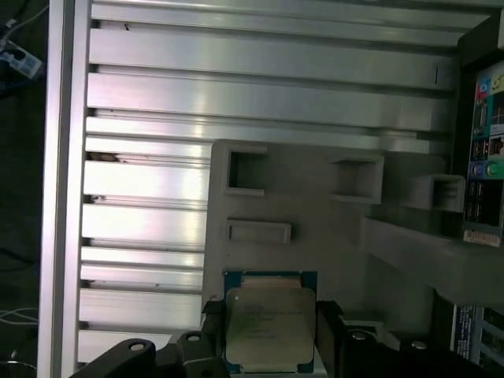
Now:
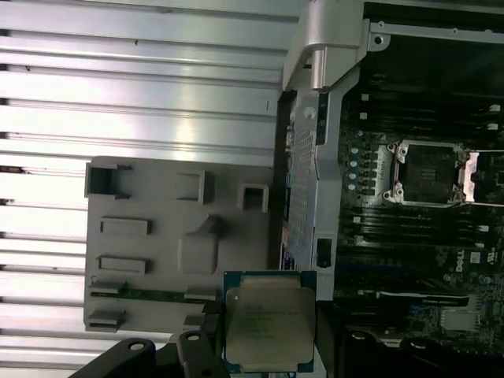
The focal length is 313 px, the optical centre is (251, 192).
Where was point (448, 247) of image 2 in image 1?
out of view
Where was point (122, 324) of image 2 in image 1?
hidden
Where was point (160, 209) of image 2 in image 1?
[302, 210]
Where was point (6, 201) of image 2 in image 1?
[95, 199]
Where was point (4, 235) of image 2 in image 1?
[91, 242]
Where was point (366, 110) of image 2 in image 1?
out of view
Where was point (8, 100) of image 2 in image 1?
[99, 67]
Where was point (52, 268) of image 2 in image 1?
[153, 285]
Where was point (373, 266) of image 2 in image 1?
out of view
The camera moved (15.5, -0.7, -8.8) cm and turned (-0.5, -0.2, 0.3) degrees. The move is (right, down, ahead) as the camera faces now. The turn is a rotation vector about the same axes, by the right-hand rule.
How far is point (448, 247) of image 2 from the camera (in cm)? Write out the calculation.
Same point in image 1: out of view, so can't triangulate
Depth ~ 36.7 cm
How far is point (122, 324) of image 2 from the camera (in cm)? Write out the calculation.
Same point in image 1: hidden, so can't triangulate
Depth ~ 37.3 cm
